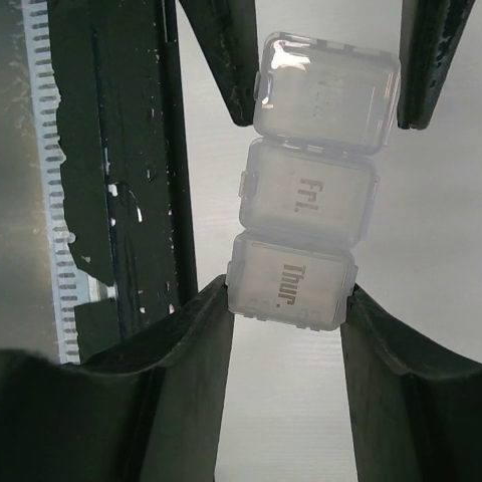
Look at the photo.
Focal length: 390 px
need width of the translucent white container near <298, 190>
1.1 inches

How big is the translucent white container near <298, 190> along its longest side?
1.6 inches

